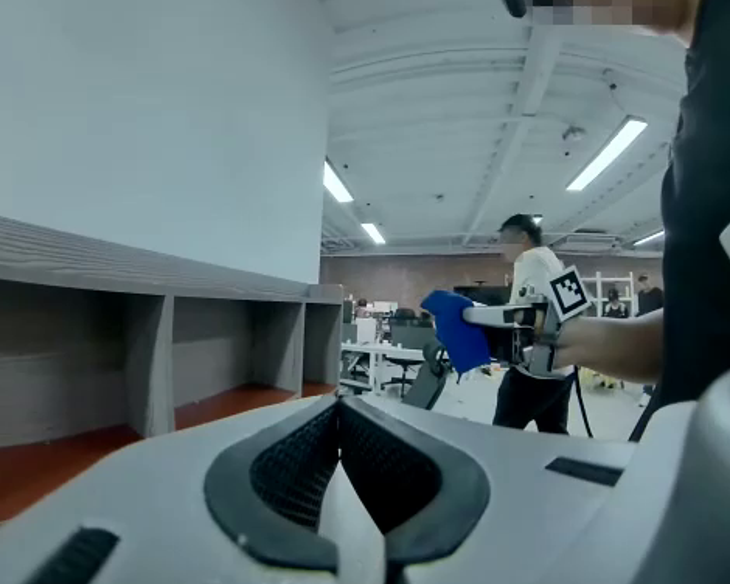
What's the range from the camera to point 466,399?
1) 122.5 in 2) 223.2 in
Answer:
1
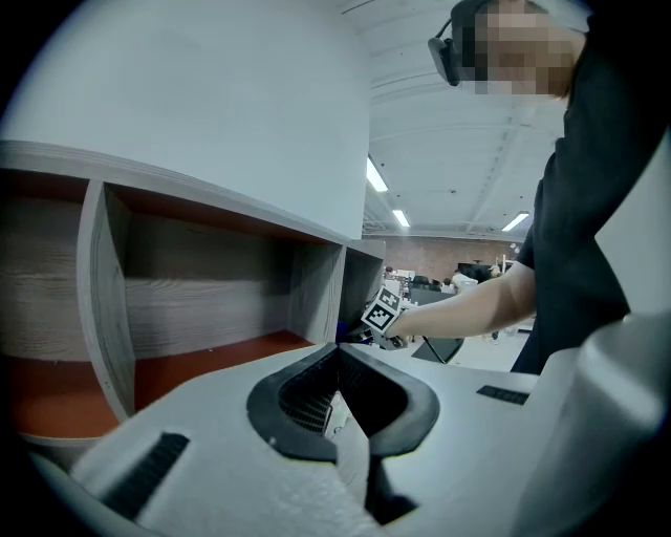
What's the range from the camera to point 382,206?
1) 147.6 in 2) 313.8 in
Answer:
1
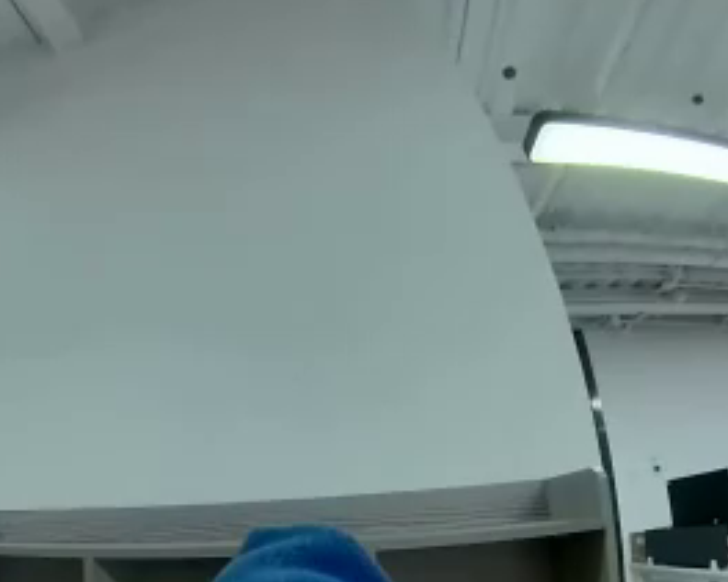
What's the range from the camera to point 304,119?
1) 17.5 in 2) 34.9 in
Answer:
2
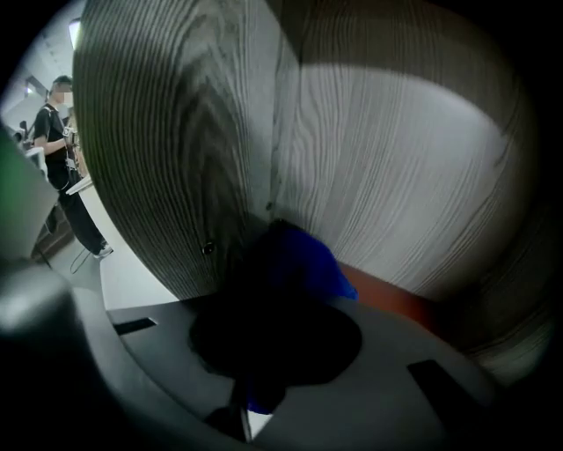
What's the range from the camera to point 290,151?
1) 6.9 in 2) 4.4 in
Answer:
2
